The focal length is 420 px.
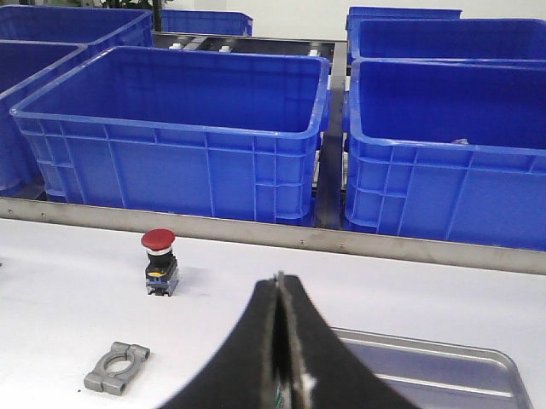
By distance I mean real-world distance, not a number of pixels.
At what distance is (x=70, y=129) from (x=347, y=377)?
591 millimetres

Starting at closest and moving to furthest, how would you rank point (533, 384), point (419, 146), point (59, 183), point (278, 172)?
point (533, 384)
point (419, 146)
point (278, 172)
point (59, 183)

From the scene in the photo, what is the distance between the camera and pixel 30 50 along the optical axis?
2.779 ft

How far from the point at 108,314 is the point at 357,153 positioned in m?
0.35

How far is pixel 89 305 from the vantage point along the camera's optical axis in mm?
500

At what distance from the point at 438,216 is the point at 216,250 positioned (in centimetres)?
30.7

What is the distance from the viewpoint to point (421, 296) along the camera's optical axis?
0.52 m

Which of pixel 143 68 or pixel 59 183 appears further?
pixel 143 68

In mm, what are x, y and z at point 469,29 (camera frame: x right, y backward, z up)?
(455, -970, 379)

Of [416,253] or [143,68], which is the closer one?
[416,253]

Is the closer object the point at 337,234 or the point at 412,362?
the point at 412,362

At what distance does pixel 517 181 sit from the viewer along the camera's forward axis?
1.670 feet

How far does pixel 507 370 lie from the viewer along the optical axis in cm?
42.1

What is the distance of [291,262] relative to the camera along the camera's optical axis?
22.85 inches

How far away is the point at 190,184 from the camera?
600mm

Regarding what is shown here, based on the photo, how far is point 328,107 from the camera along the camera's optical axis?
63.4 cm

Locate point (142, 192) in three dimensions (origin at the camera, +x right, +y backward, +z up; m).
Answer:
(-0.190, -0.624, 0.004)

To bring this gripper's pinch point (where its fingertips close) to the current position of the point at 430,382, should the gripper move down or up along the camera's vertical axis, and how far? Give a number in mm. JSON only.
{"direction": "down", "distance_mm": 149}

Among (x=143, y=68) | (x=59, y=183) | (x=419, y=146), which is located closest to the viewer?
(x=419, y=146)

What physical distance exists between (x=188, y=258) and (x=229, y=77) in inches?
15.32

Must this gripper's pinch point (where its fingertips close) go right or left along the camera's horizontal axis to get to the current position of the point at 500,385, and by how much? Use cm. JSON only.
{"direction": "right", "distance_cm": 21.7}

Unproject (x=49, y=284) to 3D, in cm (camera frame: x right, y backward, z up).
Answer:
(-27.9, -53.4, -11.3)

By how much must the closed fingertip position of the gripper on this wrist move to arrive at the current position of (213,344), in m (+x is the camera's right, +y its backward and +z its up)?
(-0.064, -0.333, -0.128)

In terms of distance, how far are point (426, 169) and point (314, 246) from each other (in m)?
0.19

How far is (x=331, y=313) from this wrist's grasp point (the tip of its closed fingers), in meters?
0.40

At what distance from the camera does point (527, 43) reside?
3.162ft

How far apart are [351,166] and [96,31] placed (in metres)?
0.89
